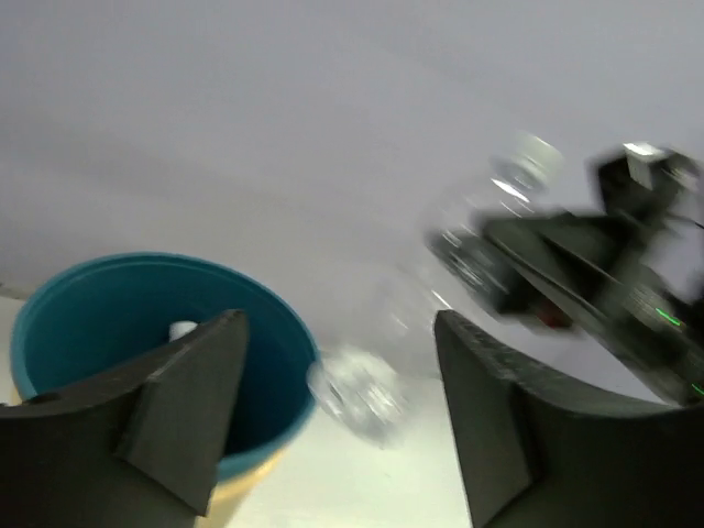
Does pixel (189,304) lie farther from the camera than pixel (564,281)? Write 1 for yes and 0 for no.
1
Depth-wise, which is further back, pixel (213,90) or pixel (152,331)?
Pixel (213,90)
Please identify which of pixel (39,374) and pixel (173,389) is nearest the camera.
Pixel (173,389)
Report the depth value at pixel (121,186). Measure in meters.
Approx. 0.64 meters
